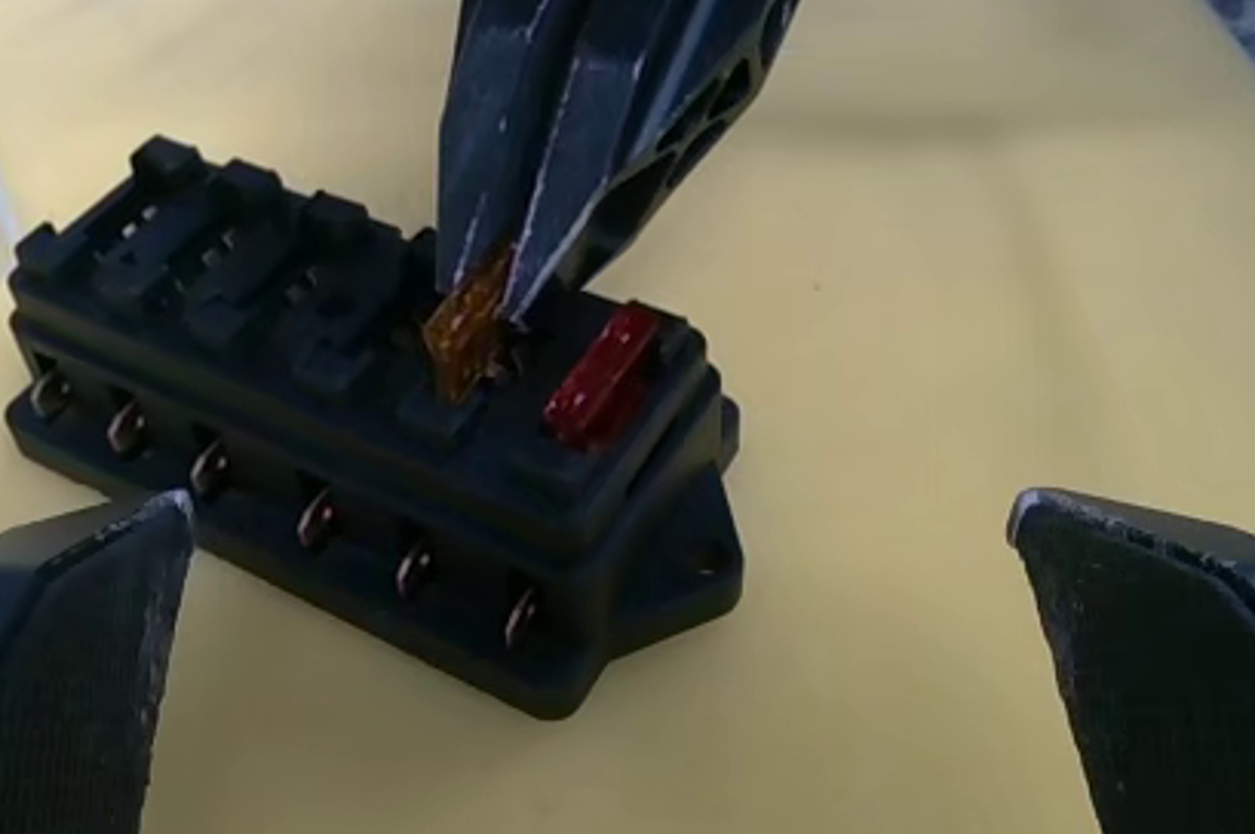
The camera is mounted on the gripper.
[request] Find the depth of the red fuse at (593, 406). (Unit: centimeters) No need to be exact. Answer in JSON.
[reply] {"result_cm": 13}
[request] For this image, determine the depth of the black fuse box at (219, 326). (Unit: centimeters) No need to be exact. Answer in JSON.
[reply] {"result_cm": 15}
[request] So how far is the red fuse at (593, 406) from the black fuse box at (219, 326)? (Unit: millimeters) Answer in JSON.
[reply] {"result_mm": 49}
